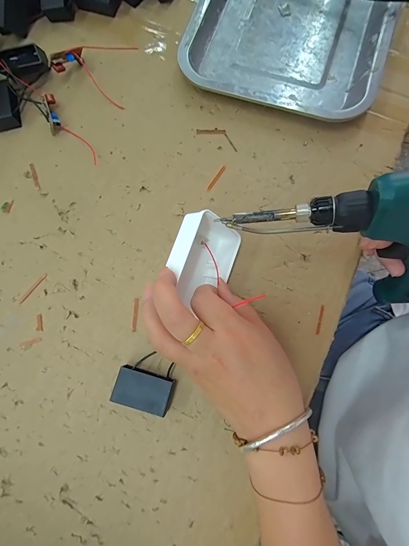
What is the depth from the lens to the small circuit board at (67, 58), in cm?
28.9
